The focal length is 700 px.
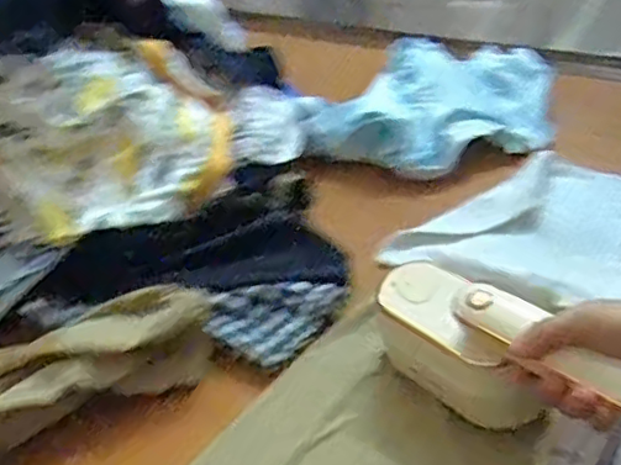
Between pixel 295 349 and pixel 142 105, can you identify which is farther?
pixel 142 105

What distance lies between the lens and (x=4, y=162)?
2.061 ft

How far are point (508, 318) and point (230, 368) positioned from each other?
0.24m

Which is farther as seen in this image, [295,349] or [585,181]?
[585,181]

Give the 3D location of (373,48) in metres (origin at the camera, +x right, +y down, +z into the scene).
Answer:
(0.110, -0.319, 1.182)

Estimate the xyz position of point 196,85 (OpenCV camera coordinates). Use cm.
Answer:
(-12.3, -16.1, 76.0)

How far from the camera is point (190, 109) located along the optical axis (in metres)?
0.73

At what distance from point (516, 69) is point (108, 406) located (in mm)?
700

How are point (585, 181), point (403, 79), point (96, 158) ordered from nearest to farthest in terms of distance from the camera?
point (96, 158), point (585, 181), point (403, 79)

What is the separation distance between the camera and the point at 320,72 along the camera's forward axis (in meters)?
1.25

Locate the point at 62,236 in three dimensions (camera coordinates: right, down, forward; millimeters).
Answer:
(-216, 2, 627)

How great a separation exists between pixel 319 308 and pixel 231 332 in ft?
0.26

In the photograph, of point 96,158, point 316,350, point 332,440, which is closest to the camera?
point 332,440

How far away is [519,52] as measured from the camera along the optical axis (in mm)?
1010

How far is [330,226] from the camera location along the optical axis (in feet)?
2.38

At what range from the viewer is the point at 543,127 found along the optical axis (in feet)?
2.80

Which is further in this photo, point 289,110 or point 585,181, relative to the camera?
point 289,110

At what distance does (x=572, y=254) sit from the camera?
0.70m

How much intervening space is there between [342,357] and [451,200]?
0.28 metres

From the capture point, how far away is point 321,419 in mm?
539

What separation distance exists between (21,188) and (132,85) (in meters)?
0.14

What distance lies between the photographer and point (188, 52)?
2.485 ft

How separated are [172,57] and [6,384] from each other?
368 mm
